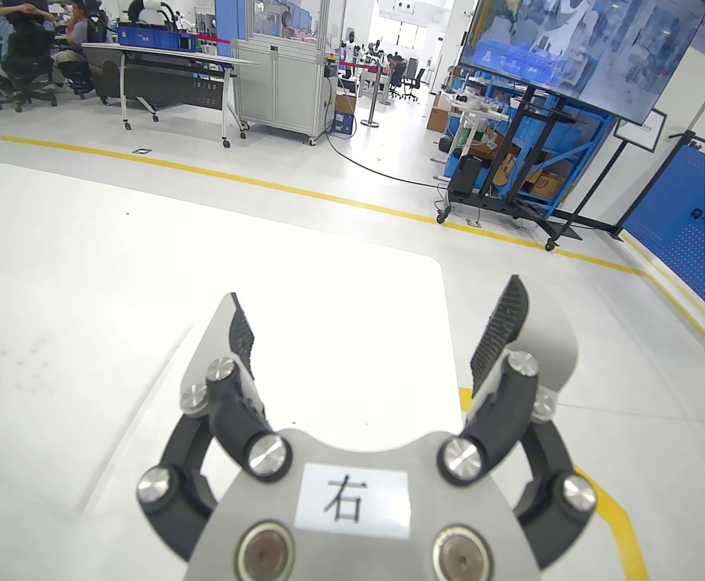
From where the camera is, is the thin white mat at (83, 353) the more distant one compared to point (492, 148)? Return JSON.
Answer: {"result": false}
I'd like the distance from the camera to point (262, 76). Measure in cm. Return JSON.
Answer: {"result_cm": 272.6}
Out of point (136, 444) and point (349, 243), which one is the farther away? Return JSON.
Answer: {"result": "point (349, 243)"}
